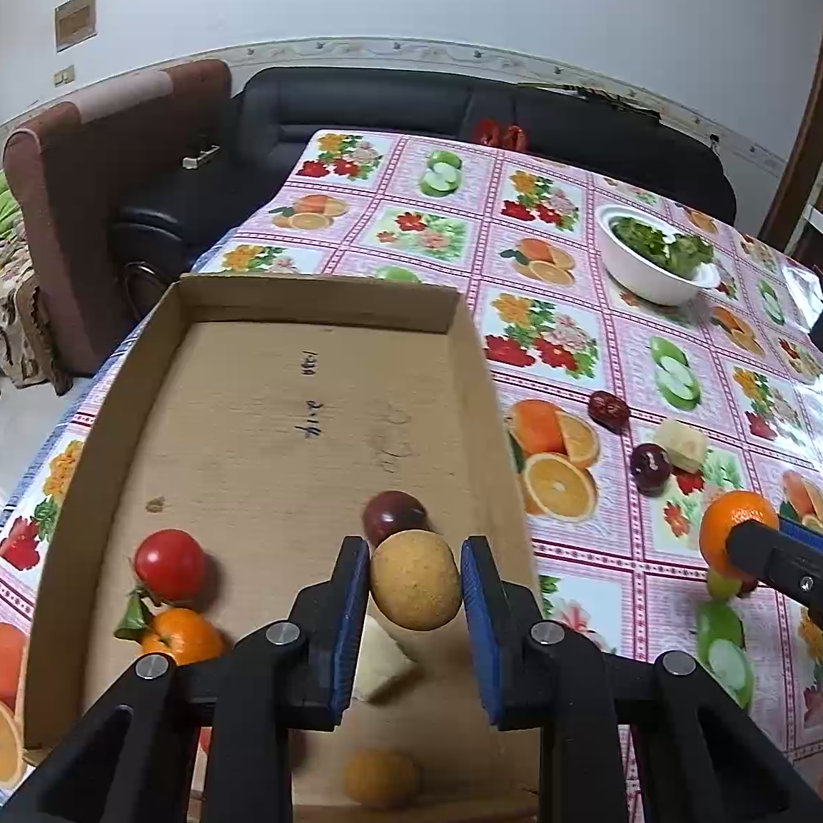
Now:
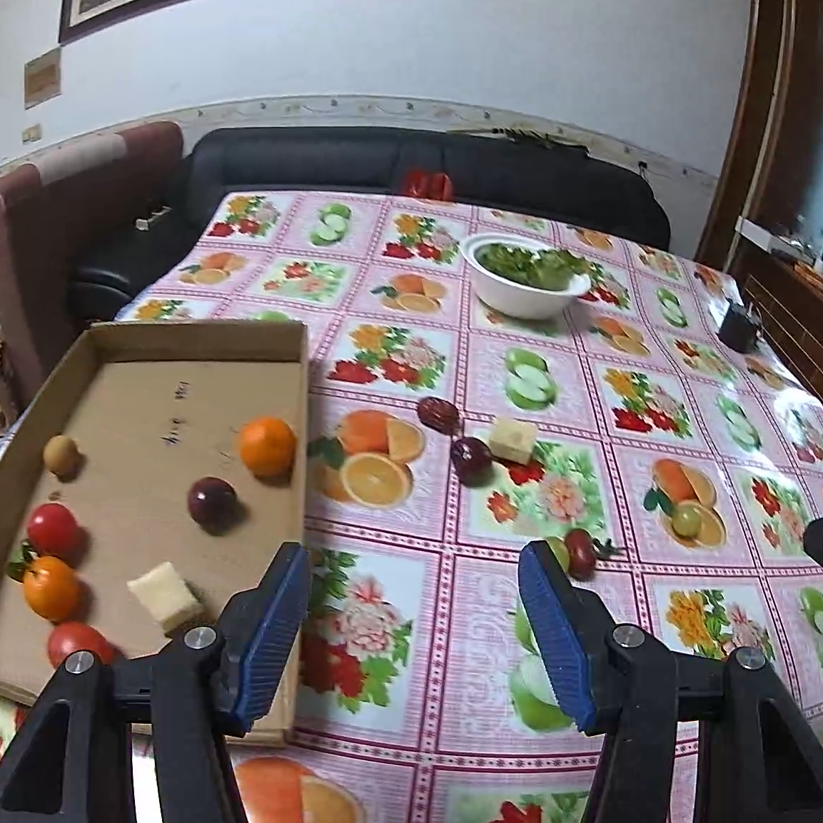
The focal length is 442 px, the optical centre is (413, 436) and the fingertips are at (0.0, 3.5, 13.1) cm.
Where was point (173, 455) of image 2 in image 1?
[316, 451]
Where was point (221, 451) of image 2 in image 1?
[378, 447]
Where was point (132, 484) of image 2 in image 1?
[264, 489]
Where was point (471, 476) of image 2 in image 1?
[654, 486]
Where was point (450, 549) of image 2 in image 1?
[640, 567]
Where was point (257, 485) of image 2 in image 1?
[434, 494]
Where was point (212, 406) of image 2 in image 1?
[350, 385]
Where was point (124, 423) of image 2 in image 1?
[237, 404]
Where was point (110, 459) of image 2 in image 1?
[228, 453]
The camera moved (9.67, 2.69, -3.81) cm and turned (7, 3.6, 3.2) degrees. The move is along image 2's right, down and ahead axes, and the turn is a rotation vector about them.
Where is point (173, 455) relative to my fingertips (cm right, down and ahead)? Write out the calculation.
Same point in image 1: (316, 451)
Lens distortion: too large to triangulate
Estimated depth ≈ 26.5 cm
Right of the camera ≈ -16.1 cm
Down from the camera ≈ 1.3 cm
Offset = (right, down, depth) - fingertips = (-16.1, 1.3, 26.5) - (0.0, 3.5, 13.1) = (-16.1, -2.2, 13.4) cm
Between the fingers? no
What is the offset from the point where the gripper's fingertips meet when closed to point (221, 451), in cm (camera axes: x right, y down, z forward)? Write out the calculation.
Same point in image 1: (378, 447)
Lens distortion: too large to triangulate
Estimated depth ≈ 27.5 cm
Right of the camera ≈ -12.8 cm
Down from the camera ≈ 1.0 cm
Offset = (right, down, depth) - fingertips = (-12.8, 1.0, 27.5) - (0.0, 3.5, 13.1) = (-12.8, -2.5, 14.4) cm
Between the fingers? no
